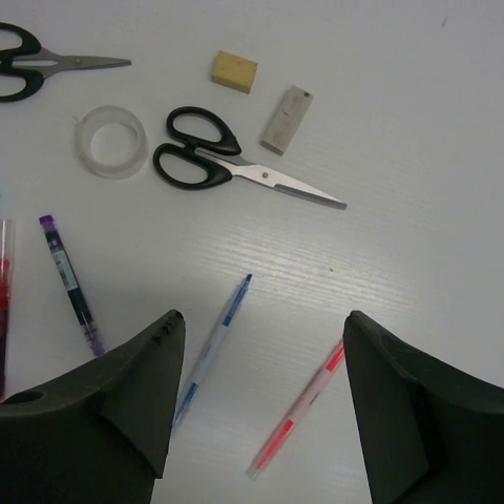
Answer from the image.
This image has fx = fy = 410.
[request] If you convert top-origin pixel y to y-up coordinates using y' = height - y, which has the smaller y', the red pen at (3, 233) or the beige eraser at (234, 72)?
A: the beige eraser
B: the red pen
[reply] B: the red pen
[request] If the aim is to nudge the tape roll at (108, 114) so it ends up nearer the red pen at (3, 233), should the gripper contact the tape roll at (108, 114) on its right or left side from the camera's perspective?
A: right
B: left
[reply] A: right
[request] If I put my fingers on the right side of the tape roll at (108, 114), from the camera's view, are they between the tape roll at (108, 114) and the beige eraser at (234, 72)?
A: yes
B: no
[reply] A: yes
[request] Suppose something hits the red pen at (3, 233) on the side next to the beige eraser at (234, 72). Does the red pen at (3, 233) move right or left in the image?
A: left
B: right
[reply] A: left
